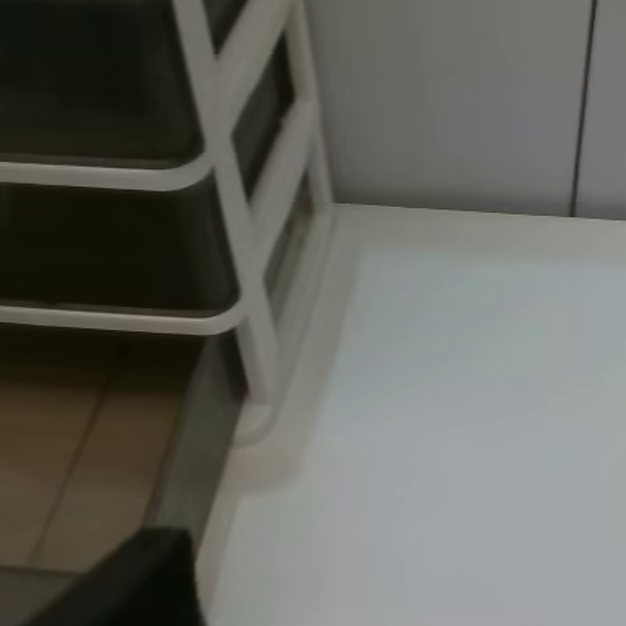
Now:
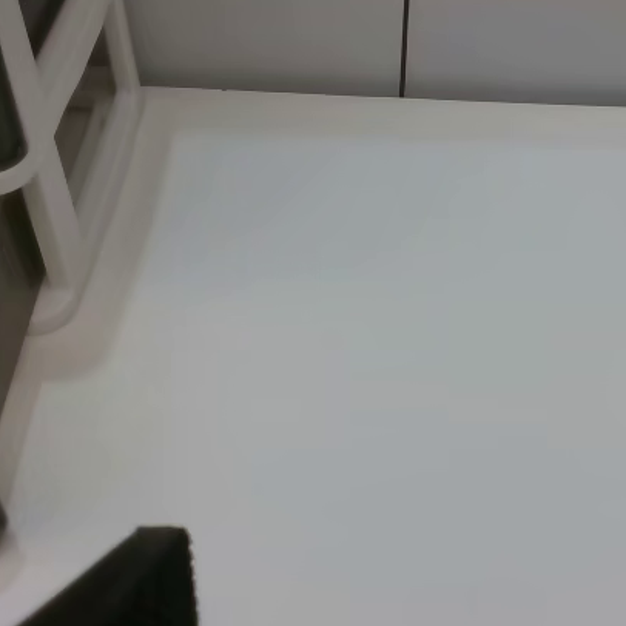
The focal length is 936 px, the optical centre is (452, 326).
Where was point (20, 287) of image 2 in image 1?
[226, 401]
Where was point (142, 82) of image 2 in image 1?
[335, 199]
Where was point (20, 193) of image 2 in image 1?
[234, 330]
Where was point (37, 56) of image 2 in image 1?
[250, 201]
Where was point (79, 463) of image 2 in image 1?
[270, 572]
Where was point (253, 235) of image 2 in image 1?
[428, 352]
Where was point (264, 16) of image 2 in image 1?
[447, 141]
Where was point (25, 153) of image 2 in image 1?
[239, 298]
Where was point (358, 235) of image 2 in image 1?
[524, 354]
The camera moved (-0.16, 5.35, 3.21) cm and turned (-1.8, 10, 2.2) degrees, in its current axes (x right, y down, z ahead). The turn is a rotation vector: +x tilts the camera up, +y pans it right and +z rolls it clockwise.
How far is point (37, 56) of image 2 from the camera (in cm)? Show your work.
Match in image 1: (250, 201)
Lens distortion: small
With the camera's turn undone = (250, 201) rotated by (1.8, -10, -2.2) degrees = (63, 175)
Disparity in y = 175 - 56 = 119 px
Pixels from centre = 175 - 326 = -151 px
Depth = (focal length × move down - pixels from centre × move ahead) / disparity = (936 × 5.35 - (-151) × 3.21) / 119 = (5007.6 - (-484.71)) / 119 = 5492.31 / 119 = 46.2 cm
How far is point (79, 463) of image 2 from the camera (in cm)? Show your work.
Match in image 1: (270, 572)
Lens distortion: small
With the camera's turn undone = (270, 572) rotated by (1.8, -10, -2.2) degrees = (105, 563)
Disparity in y = 563 - 463 = 100 px
Pixels from centre = 563 - 326 = 237 px
Depth = (focal length × move down - pixels from centre × move ahead) / disparity = (936 × 5.35 - 237 × 3.21) / 100 = (5007.6 - 760.77) / 100 = 4246.83 / 100 = 42.5 cm
